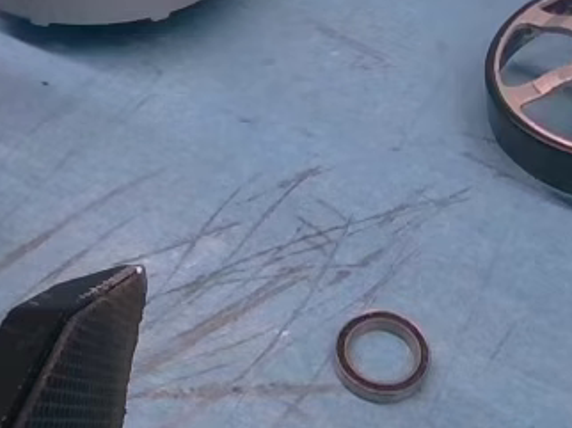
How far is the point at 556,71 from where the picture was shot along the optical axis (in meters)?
0.19

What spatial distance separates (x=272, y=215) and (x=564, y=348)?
0.08 meters

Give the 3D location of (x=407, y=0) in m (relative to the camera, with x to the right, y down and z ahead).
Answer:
(0.044, -0.076, 0.249)

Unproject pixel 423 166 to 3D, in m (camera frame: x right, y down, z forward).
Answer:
(0.038, -0.013, 0.193)

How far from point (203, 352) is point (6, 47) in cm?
13.0

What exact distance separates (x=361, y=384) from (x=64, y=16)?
0.491 ft

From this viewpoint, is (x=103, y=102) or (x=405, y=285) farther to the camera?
(x=103, y=102)

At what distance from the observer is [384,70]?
221 mm

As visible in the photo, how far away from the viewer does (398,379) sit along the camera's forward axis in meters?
0.15

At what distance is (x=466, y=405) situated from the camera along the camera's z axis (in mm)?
146

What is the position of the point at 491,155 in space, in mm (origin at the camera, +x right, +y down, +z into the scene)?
(58, -17, 197)

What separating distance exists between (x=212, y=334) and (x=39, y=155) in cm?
7.5

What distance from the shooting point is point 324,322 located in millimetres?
159

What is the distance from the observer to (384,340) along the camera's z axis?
0.16m

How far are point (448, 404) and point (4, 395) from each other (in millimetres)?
102

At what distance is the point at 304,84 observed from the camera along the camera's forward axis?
0.704 ft

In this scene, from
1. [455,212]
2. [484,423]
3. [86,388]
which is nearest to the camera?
[86,388]

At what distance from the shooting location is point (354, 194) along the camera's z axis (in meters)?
0.18

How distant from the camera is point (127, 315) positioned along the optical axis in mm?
98

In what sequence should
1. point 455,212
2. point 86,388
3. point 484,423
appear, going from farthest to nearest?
point 455,212, point 484,423, point 86,388

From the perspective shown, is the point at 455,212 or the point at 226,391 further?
the point at 455,212

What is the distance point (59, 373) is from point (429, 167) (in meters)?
0.14

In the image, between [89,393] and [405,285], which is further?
[405,285]
